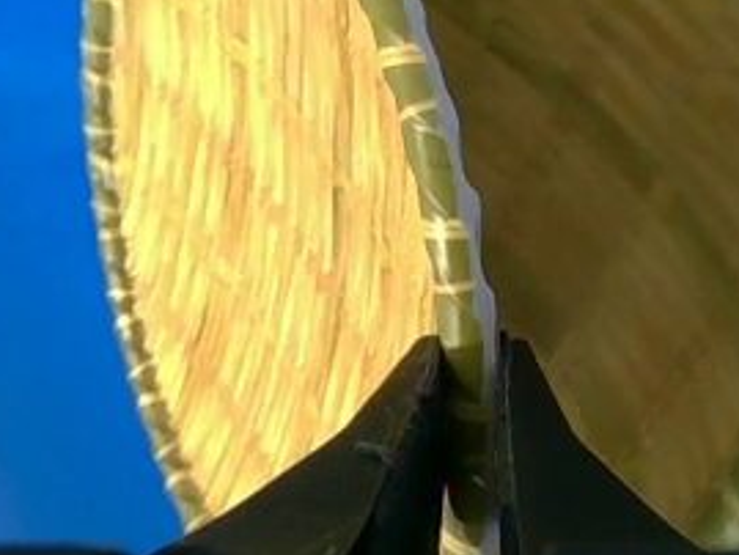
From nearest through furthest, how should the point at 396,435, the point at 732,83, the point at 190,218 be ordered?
the point at 396,435 < the point at 732,83 < the point at 190,218

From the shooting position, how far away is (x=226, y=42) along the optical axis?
0.674ft

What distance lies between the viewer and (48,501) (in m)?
0.339

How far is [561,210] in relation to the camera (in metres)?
0.200

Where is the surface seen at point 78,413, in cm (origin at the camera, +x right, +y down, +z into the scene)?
(-8.9, 4.2, 35.3)

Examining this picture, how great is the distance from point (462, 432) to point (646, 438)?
0.062 metres

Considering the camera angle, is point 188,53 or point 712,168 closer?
point 712,168

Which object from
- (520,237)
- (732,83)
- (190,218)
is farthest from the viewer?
(190,218)

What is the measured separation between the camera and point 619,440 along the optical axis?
0.189m

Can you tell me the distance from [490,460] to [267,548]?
0.180ft

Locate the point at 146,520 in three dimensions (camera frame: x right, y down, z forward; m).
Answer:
(-0.067, 0.075, 0.348)

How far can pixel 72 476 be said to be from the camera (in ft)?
1.130

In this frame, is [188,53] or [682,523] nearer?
[682,523]

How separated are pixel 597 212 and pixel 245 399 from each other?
0.083m

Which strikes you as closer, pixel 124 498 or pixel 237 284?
pixel 237 284

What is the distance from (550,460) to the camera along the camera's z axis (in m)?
0.099

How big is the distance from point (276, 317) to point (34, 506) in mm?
159

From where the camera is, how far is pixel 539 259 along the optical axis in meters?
0.206

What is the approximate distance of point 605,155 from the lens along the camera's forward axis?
189mm

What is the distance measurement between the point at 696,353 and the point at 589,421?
0.103 ft

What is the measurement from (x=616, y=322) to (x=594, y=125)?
0.117 ft

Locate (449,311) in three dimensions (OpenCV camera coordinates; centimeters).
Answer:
(1.0, 0.4, 13.0)

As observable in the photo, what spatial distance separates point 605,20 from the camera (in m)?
0.183
